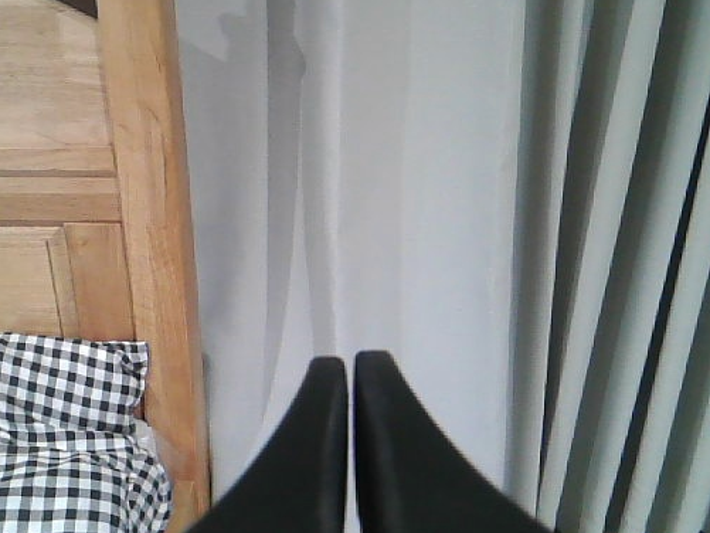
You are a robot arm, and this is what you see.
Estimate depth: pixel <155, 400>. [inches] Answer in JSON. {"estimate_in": 32.2}
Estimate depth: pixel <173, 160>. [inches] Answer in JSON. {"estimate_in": 27.9}
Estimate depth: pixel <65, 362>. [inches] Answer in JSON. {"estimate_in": 30.3}
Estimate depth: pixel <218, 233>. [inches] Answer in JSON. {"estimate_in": 34.2}
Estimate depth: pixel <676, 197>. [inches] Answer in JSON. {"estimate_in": 36.7}
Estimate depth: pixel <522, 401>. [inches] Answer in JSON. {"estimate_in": 41.5}
